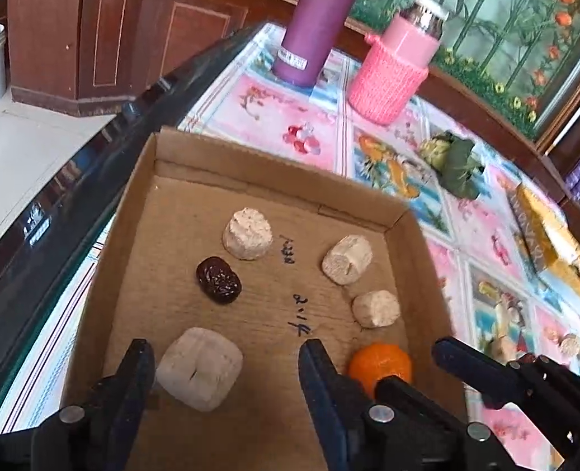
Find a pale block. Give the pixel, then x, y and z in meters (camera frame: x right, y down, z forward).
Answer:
(199, 375), at (-0.035, 0.057, 0.129)

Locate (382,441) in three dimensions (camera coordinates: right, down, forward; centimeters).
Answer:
(2.4, 4.8, 6.9)

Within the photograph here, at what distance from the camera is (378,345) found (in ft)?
0.633

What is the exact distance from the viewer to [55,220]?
17.6cm

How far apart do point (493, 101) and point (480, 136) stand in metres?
0.174

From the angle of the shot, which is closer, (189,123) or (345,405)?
(345,405)

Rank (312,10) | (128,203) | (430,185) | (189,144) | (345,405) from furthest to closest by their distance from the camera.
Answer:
1. (430,185)
2. (312,10)
3. (189,144)
4. (128,203)
5. (345,405)

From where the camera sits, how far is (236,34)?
47.5 centimetres

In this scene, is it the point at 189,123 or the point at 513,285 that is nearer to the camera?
the point at 189,123

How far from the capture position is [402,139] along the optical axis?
1.491 ft

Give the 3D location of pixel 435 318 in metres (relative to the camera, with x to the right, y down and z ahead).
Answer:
(0.103, 0.055, 0.220)

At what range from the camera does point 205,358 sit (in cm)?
13.4

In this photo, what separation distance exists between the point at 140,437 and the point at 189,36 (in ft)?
4.555

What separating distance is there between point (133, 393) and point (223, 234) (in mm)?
132

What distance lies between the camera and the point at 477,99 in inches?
46.96

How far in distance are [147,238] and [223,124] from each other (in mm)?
152

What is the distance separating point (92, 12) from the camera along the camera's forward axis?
0.951 m

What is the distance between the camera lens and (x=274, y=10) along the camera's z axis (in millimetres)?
1054
